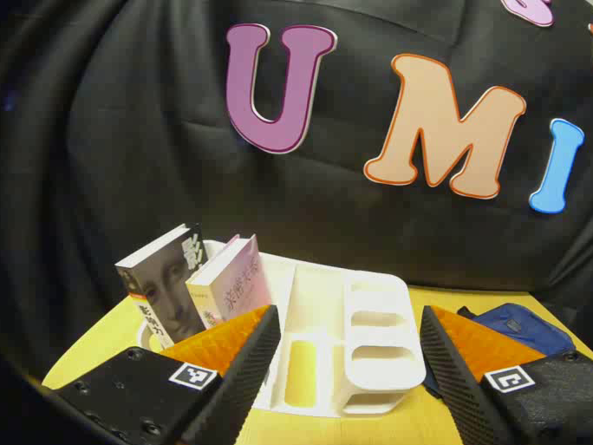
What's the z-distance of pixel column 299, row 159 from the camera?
The distance between the lens and pixel column 299, row 159 is 22 inches.
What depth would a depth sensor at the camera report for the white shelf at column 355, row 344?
The white shelf at column 355, row 344 sits 12 inches from the camera.
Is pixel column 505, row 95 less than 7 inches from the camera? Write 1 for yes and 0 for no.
0
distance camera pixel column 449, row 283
The distance between the lens and pixel column 449, row 283 is 26 inches.
